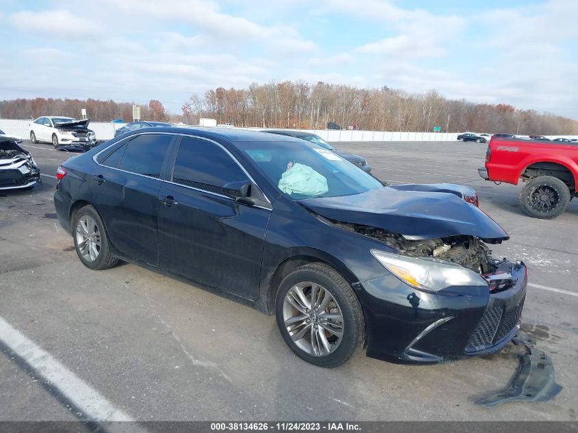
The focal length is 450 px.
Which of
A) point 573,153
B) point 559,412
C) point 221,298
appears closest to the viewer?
point 559,412

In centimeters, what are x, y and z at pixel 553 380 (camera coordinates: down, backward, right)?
(116, -317, 187)

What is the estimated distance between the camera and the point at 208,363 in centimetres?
326

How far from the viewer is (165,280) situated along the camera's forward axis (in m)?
4.85

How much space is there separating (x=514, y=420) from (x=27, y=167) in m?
10.1

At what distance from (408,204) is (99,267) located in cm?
344

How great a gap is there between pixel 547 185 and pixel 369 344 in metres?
8.20

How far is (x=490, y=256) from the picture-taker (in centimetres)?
377

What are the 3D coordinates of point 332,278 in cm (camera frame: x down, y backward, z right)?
(43, -306, 30)

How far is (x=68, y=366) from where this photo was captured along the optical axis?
3.13 m

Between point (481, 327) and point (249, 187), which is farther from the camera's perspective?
point (249, 187)

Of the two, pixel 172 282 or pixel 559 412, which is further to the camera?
pixel 172 282

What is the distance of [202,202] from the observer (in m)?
3.83

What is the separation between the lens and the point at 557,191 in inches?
368

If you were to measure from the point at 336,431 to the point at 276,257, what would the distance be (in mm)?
1267

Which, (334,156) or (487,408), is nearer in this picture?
(487,408)

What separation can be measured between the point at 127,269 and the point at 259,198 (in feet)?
7.93

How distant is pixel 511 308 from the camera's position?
3.12 m

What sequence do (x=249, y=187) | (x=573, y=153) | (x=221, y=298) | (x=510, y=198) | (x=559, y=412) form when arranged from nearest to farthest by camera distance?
(x=559, y=412) → (x=249, y=187) → (x=221, y=298) → (x=573, y=153) → (x=510, y=198)

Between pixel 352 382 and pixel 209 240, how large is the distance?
1.61 m

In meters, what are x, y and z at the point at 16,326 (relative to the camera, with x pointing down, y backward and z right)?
(0.91, -3.68, -2.24)

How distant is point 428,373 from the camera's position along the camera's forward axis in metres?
3.25

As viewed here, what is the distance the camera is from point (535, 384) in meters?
3.09
